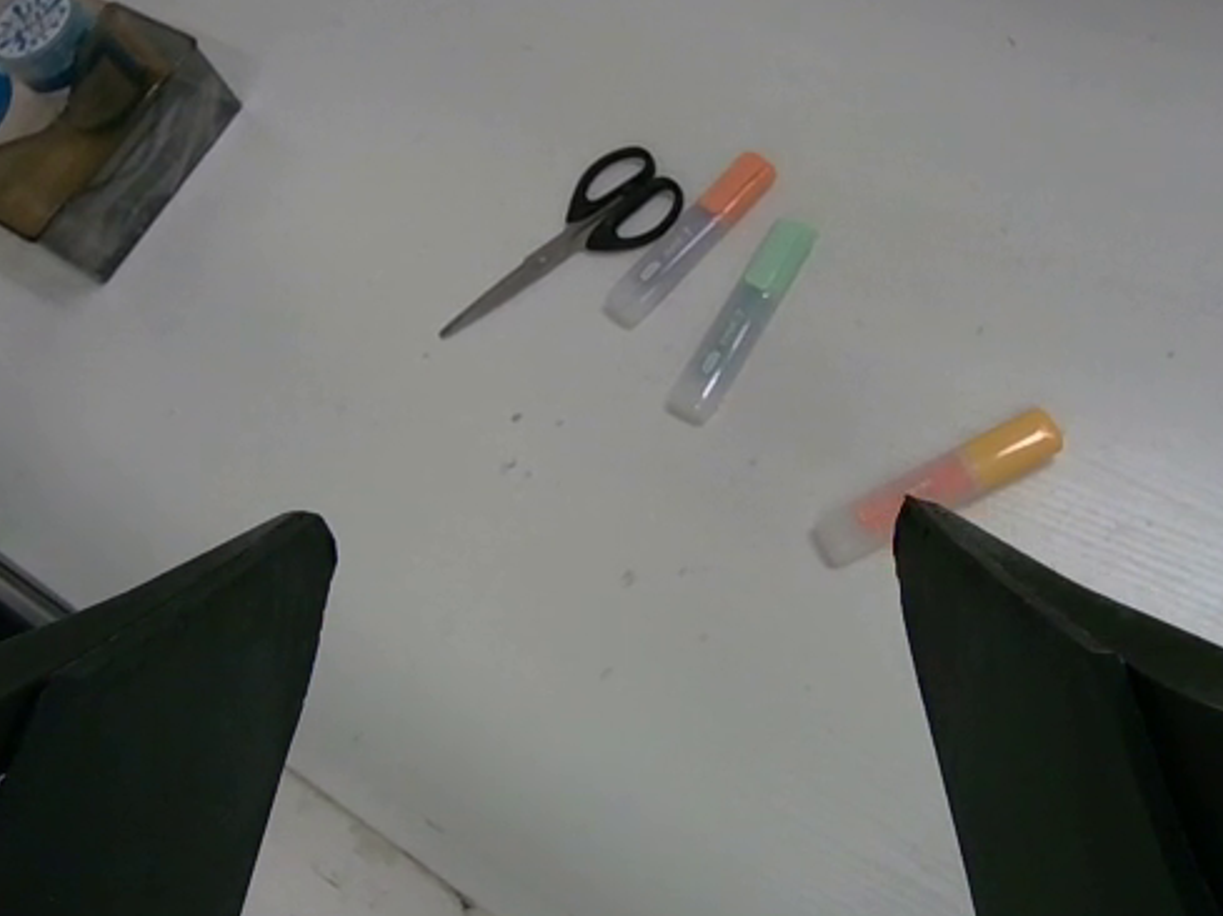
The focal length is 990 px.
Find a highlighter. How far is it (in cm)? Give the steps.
Pixel: (1021, 444)
Opposite edges: (818, 547), (1057, 427)
Span in the image = sqrt((1057 - 818)^2 + (547 - 427)^2) = 267 px
Physical span: about 12.1 cm
Distance from the camera = focal length * physical span / span in the image = 990 * 12.1 / 267 = 44.9 cm
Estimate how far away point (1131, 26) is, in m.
0.534
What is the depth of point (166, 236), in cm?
63.2
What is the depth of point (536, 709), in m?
0.467
